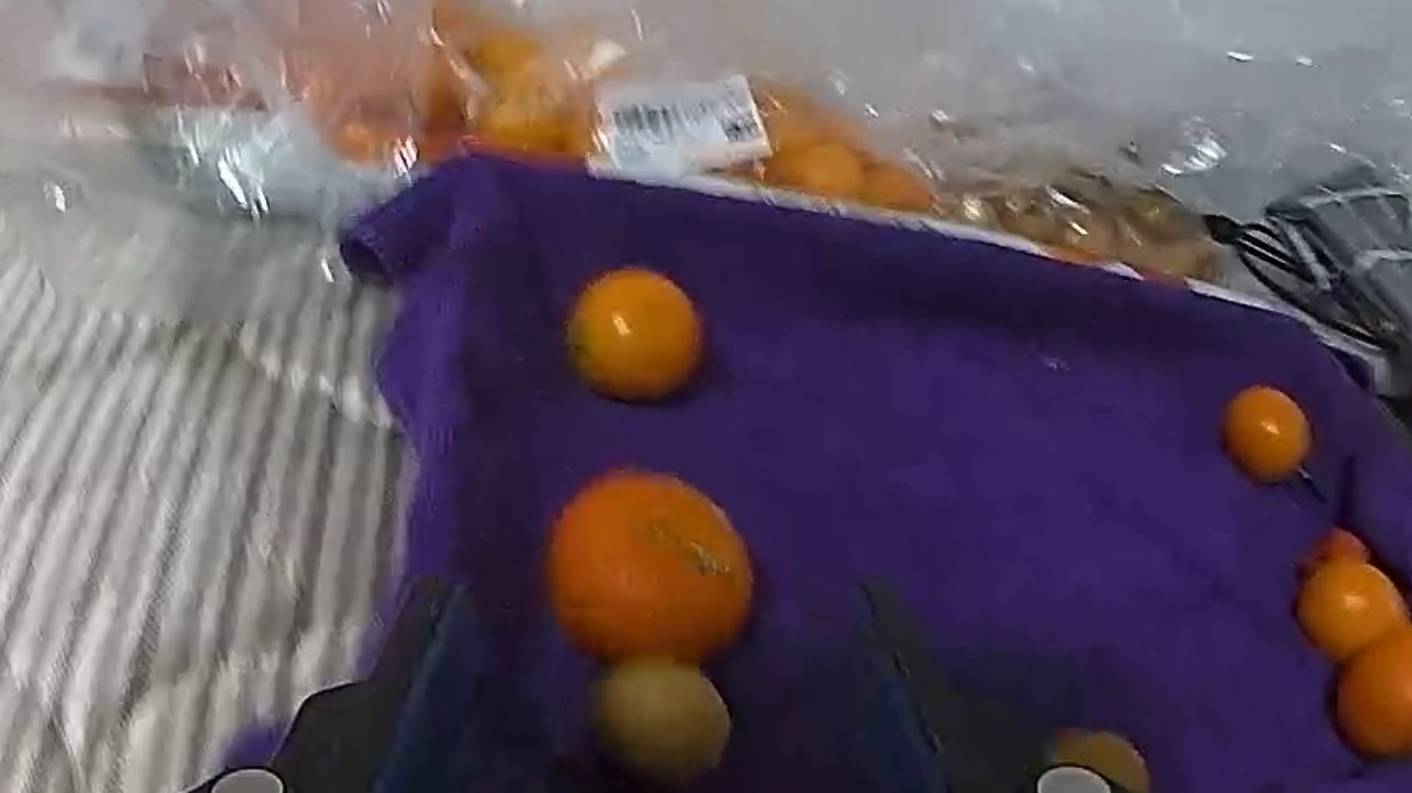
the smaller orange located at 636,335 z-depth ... 24.4 cm
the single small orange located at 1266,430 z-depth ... 29.1 cm
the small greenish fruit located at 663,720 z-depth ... 16.3 cm
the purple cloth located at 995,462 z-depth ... 27.3 cm
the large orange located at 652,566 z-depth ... 17.9 cm
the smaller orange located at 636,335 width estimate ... 3.5 cm
